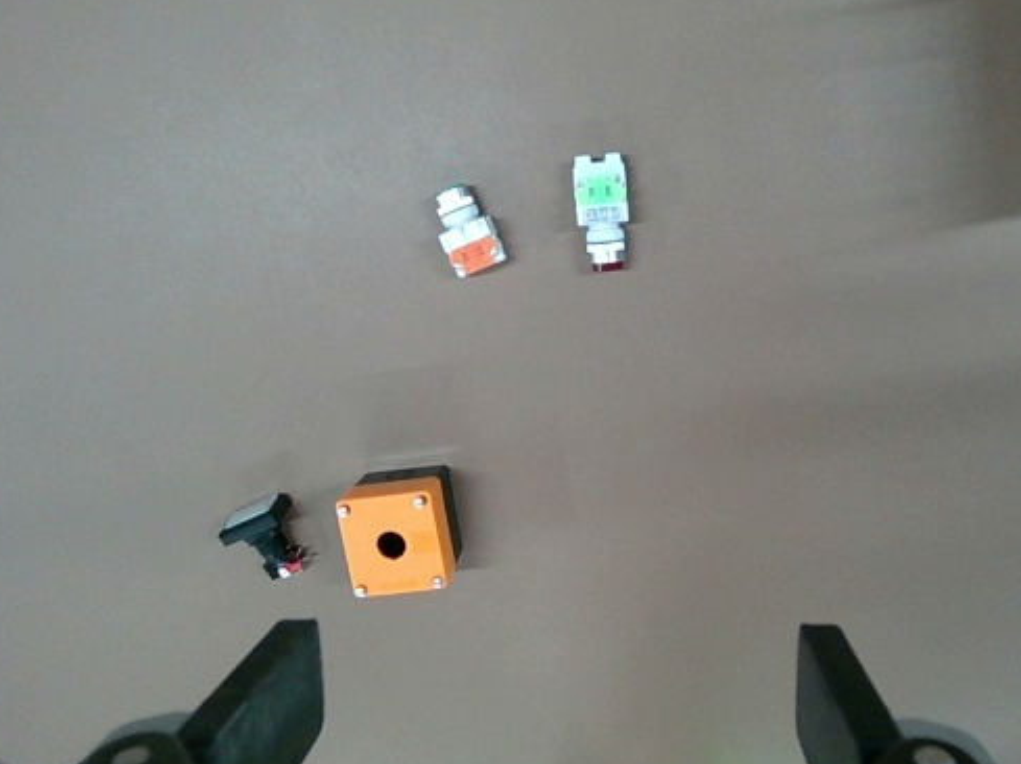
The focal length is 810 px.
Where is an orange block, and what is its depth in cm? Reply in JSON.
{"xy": [397, 516], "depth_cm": 58.9}
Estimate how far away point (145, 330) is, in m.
0.63
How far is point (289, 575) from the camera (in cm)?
66.5
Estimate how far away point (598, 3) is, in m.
0.58
